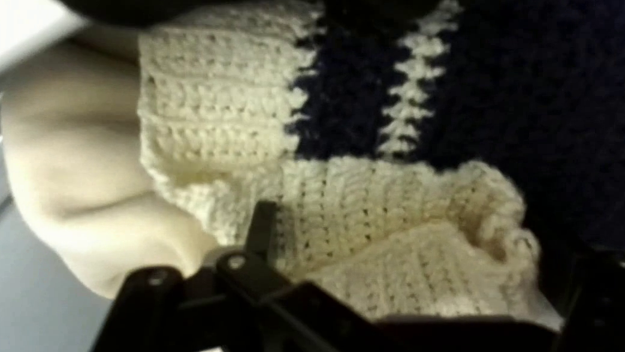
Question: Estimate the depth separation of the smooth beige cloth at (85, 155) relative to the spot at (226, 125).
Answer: 0.053m

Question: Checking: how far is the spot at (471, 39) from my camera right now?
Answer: 0.136m

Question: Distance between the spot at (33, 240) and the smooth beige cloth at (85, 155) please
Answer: 0.092m

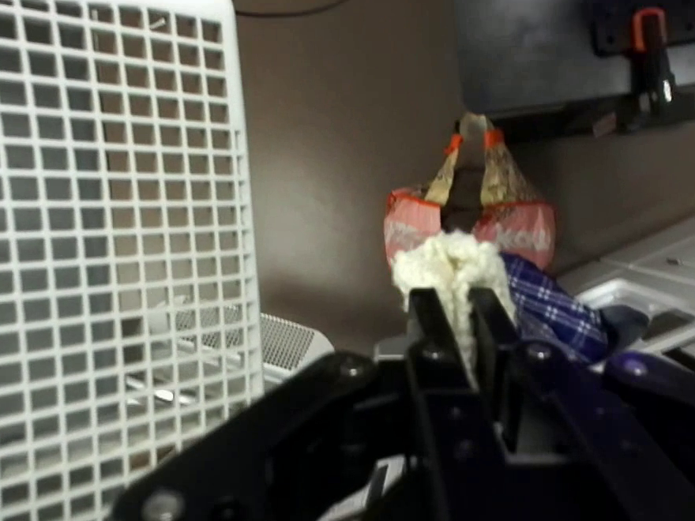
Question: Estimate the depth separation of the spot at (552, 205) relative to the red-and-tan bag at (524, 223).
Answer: 0.237m

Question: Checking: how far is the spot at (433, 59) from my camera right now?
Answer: 1.688m

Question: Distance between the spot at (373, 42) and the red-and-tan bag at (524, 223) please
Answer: 0.723m

